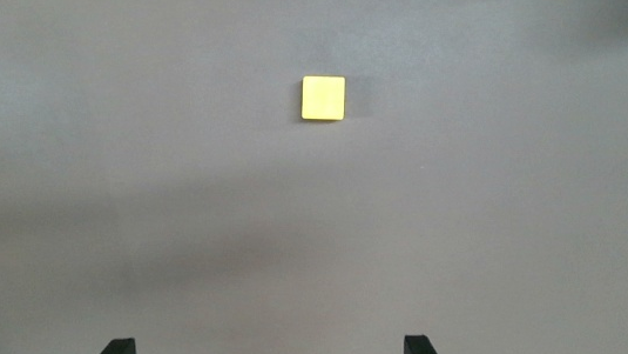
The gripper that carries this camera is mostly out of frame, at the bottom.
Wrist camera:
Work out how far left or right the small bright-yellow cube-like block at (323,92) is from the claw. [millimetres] Right 41 millimetres.
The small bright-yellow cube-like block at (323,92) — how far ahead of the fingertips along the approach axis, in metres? Approximately 0.398 metres.
